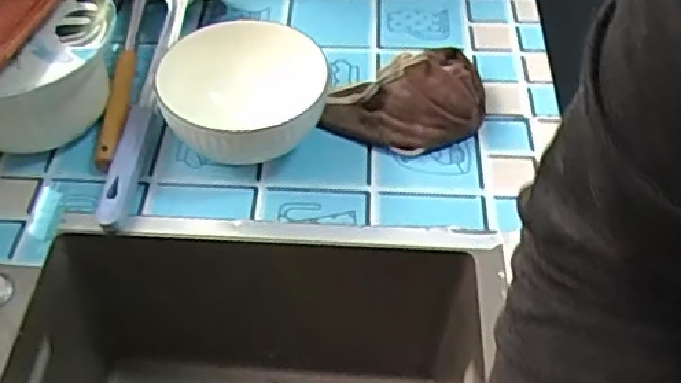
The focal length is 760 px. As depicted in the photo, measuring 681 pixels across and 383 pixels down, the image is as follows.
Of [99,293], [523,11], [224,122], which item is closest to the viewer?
[99,293]

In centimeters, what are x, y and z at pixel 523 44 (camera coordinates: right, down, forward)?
(18.8, -15.1, 79.7)

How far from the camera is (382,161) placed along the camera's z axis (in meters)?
0.688

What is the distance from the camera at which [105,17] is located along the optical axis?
67.8 cm

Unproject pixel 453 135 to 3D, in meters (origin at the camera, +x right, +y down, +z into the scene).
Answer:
(0.102, -0.051, 0.697)

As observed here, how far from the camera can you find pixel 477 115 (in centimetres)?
69.4

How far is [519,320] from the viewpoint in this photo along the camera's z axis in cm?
31.9

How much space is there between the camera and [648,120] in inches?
9.72

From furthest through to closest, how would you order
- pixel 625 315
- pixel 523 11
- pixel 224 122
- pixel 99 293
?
pixel 523 11, pixel 224 122, pixel 99 293, pixel 625 315

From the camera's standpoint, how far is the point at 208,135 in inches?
24.08

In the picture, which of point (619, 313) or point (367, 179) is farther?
point (367, 179)

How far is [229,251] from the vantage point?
64.0 cm

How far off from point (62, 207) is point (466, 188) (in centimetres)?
35.4

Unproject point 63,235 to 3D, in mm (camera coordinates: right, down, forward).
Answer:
(-235, 37, 635)

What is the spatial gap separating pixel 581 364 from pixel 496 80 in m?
0.492

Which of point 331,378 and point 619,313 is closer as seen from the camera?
point 619,313

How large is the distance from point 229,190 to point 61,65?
185 millimetres

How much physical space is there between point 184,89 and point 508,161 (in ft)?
0.977

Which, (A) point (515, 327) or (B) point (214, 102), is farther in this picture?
(B) point (214, 102)

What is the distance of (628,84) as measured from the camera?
25.0 cm

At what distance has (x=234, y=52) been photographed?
670 millimetres

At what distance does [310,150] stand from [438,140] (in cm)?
11.6

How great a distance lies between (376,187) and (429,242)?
71 mm
